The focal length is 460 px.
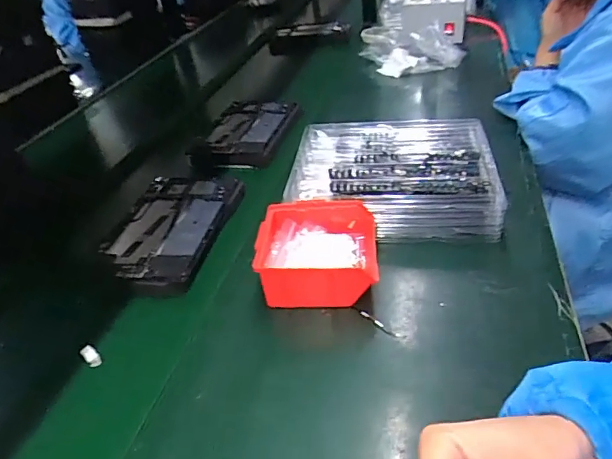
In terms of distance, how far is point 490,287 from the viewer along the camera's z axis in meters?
0.522

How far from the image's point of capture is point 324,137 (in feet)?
2.393

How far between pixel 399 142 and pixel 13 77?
858 millimetres

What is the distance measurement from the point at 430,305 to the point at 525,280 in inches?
4.49

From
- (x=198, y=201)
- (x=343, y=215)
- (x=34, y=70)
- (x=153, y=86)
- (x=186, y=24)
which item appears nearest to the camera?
(x=343, y=215)

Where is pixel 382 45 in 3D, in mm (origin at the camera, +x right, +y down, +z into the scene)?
(187, -454, 1142)

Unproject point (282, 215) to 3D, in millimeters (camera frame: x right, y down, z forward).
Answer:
(-30, -17, 586)

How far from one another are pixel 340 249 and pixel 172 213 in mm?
279

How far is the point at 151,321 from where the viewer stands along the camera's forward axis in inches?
21.42

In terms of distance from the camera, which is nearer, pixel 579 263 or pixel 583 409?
pixel 583 409

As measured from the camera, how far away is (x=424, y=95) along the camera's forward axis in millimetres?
1030

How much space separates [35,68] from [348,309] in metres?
0.971

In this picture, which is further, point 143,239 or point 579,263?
point 579,263

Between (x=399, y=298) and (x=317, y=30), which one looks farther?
(x=317, y=30)

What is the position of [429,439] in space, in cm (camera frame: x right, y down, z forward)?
(6.9, 11.7, 25.7)

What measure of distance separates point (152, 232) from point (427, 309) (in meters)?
0.388

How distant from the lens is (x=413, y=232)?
23.30 inches

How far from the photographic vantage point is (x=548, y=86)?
742 millimetres

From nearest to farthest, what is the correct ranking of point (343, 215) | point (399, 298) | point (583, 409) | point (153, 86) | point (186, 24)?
point (583, 409)
point (399, 298)
point (343, 215)
point (153, 86)
point (186, 24)

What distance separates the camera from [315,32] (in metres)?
1.371

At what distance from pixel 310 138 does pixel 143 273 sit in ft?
1.062

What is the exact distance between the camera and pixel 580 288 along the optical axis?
86.0cm

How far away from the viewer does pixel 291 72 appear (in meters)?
1.374
